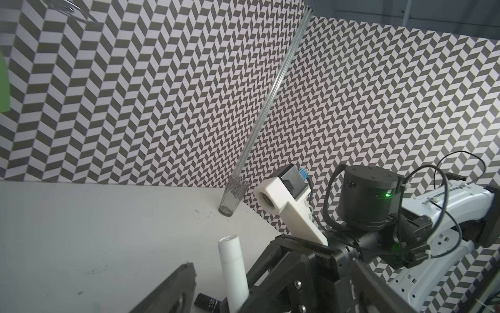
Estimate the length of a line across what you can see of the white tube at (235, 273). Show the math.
Actual size ≈ 1.9 cm
Opposite edges: (223, 276), (245, 272)
Apparent size = √((245 − 223)² + (276 − 272)²) = 22 px
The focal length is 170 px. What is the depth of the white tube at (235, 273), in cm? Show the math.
Depth = focal length × actual size / apparent size = 170 × 1.9 / 22 = 14.7 cm
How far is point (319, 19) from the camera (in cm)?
82.3
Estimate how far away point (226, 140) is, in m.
0.830
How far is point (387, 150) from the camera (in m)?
0.664
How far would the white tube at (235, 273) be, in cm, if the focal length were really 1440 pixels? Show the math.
Depth = focal length × actual size / apparent size = 1440 × 1.9 / 22 = 124.4 cm
